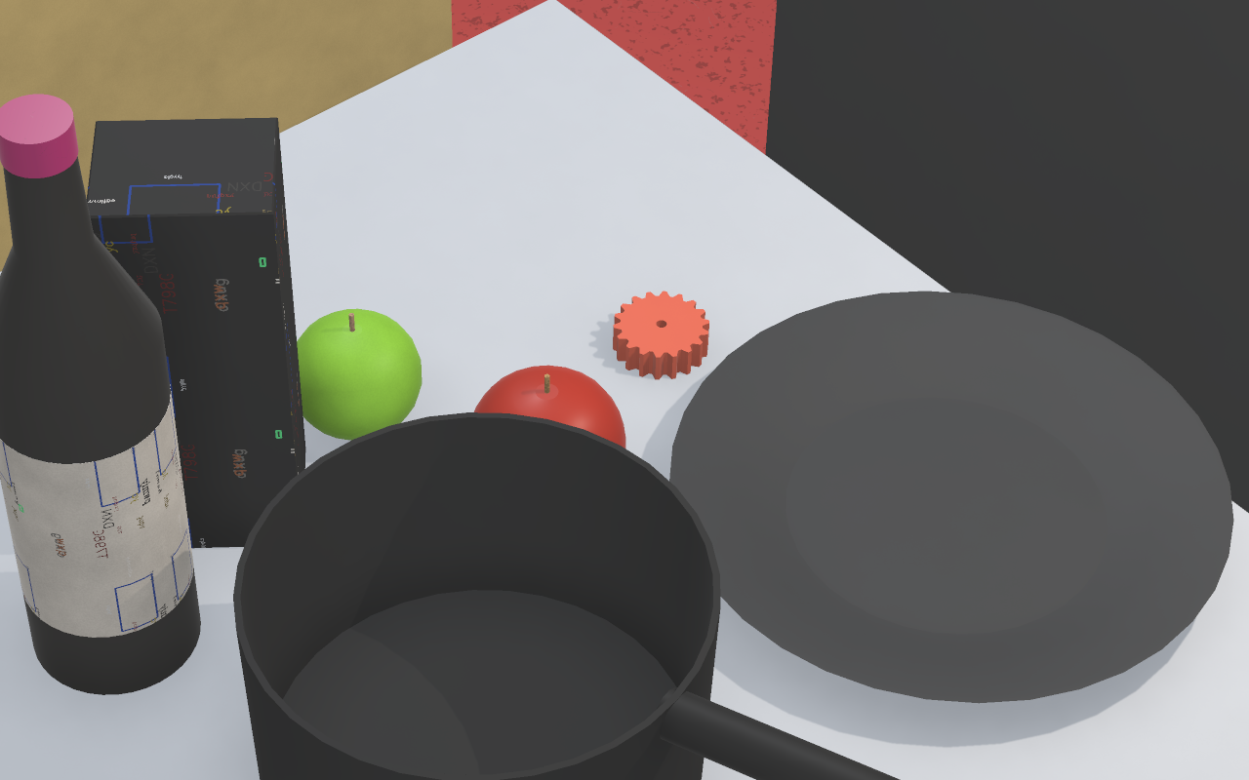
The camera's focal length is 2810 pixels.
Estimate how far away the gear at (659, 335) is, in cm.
140.5
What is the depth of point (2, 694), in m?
1.254
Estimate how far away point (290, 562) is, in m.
1.214
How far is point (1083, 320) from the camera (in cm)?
170.2
